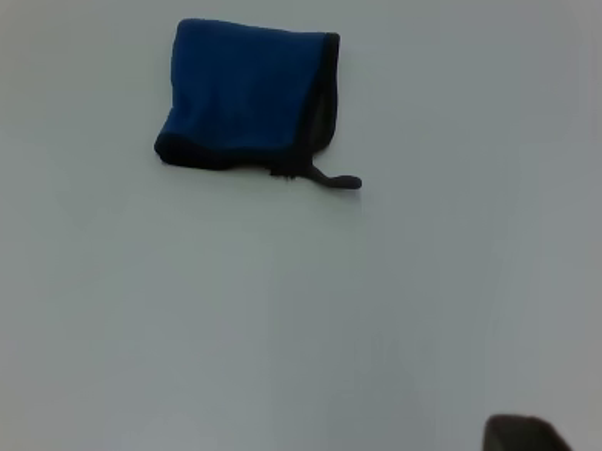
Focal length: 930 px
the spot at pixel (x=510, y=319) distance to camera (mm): 531
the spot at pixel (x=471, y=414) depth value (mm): 502
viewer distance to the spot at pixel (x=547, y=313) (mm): 535
